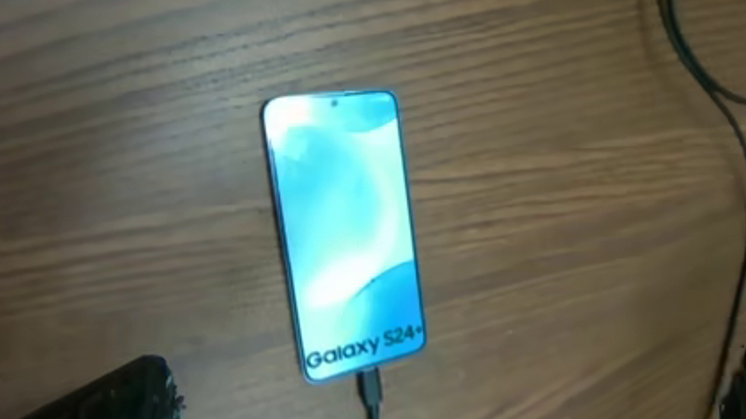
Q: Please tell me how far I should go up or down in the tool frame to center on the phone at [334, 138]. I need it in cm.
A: down 4.5
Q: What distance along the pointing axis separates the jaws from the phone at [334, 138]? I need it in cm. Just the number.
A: 22.6
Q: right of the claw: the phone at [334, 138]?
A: No.
